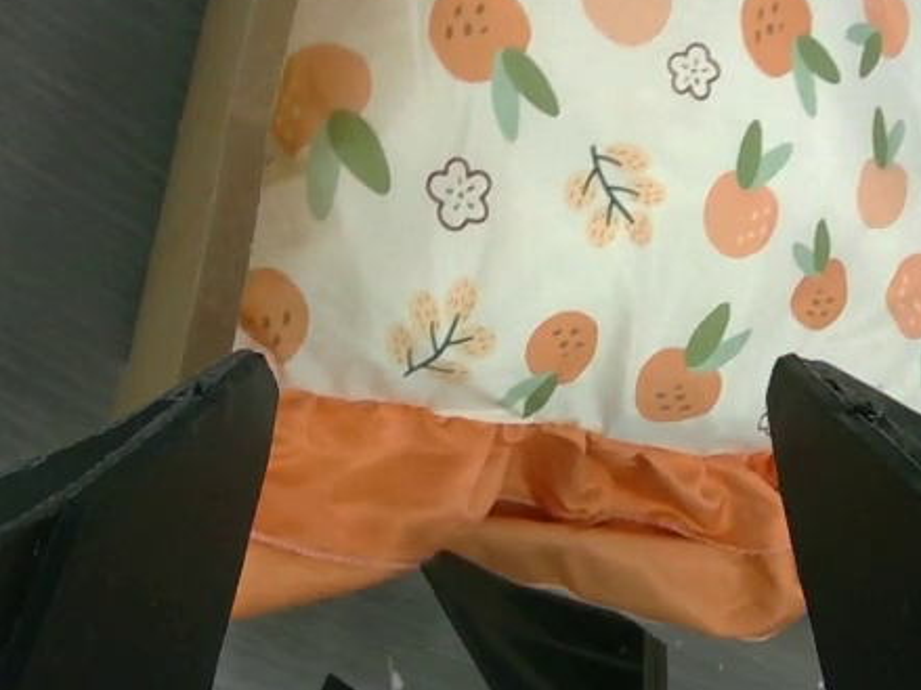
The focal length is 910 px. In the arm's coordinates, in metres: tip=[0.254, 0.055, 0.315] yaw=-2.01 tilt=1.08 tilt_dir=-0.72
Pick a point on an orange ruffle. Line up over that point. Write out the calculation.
Orange ruffle: at (615, 521)
Spot straight below the gripper: (234, 378)
Offset right in the picture ≈ 0.152 m
Offset up in the picture ≈ -0.065 m
Picture right, in the arm's axes = (cos(yaw), sin(yaw)) = (cos(-2.01), sin(-2.01)) = (-0.425, -0.905)
Picture up, in the arm's axes = (-sin(yaw), cos(yaw)) = (0.905, -0.425)
Move = offset right · picture right + offset up · picture up = 0.152 · (-0.425, -0.905) + (-0.065) · (0.905, -0.425) = (-0.123, -0.110) m
Target = tip + move = (0.254, 0.055) + (-0.123, -0.110) = (0.131, -0.055) m
Length of the move = √((-0.123)² + (-0.110)²) = 0.165 m
Lined up before moving (within 0.02 m)? 0.165 ≥ 0.02, so no
